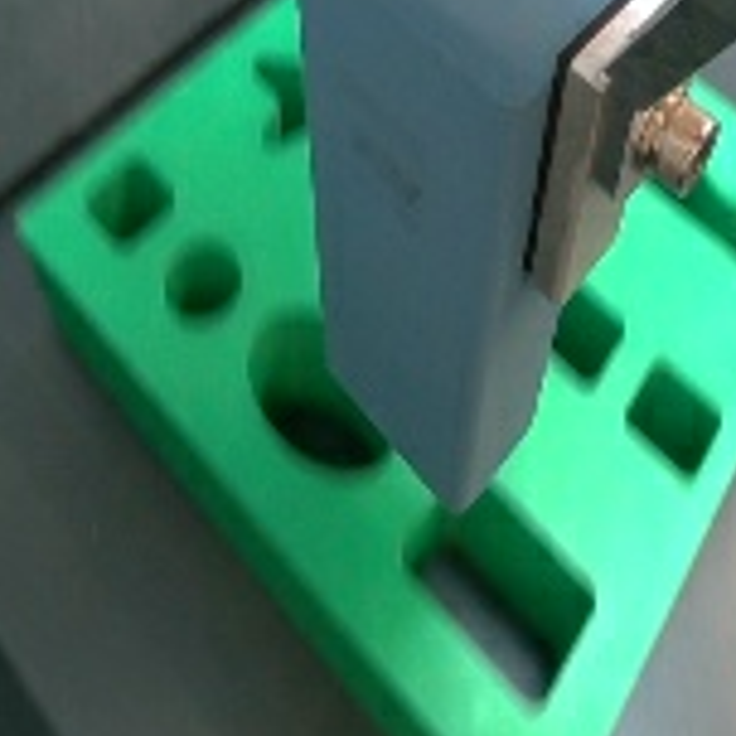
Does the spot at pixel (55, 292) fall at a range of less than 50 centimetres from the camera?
yes
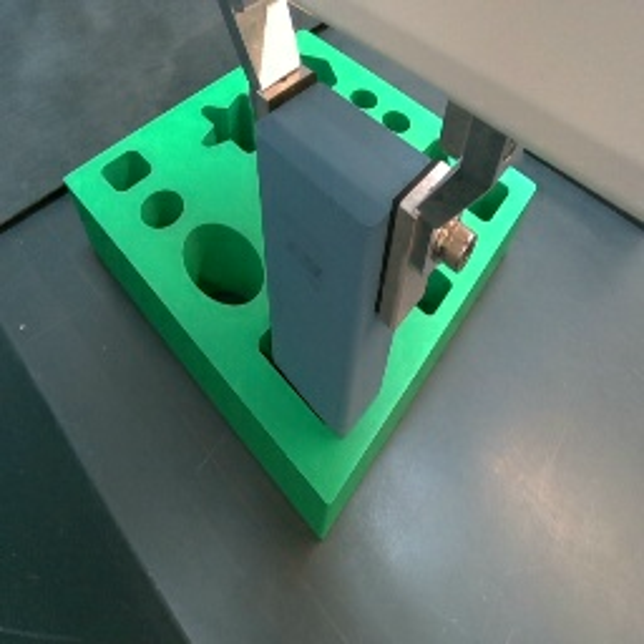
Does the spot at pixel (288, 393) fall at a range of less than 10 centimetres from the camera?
no
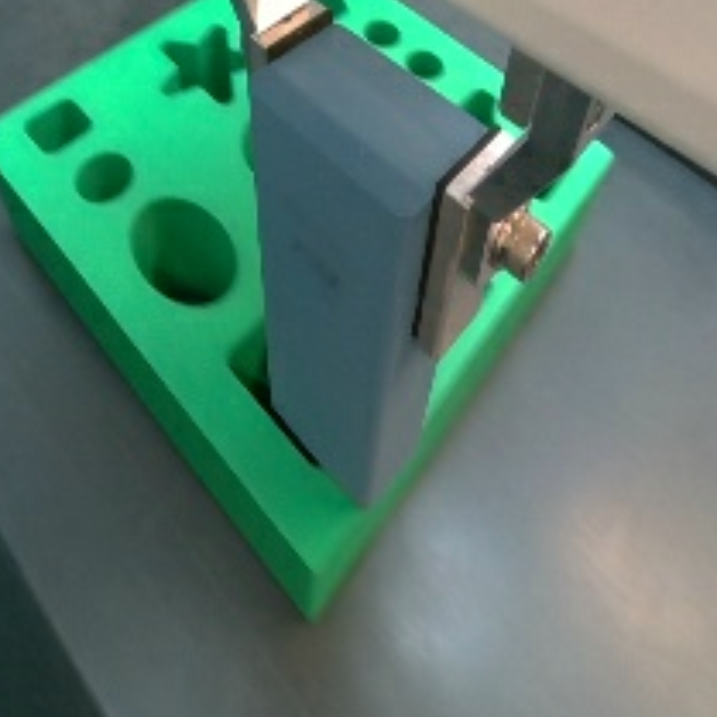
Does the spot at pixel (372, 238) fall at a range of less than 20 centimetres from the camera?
yes
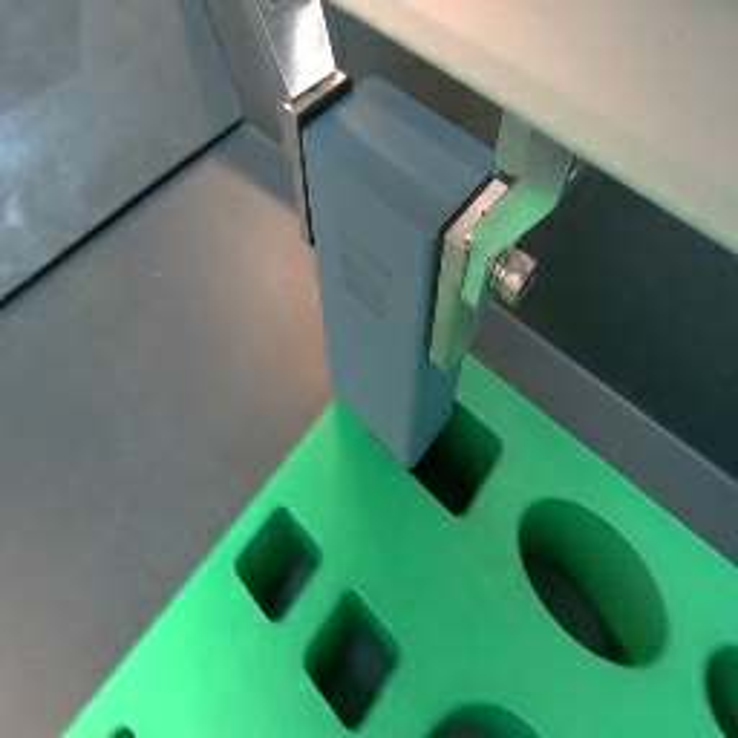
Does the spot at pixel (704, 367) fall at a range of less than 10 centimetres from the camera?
no
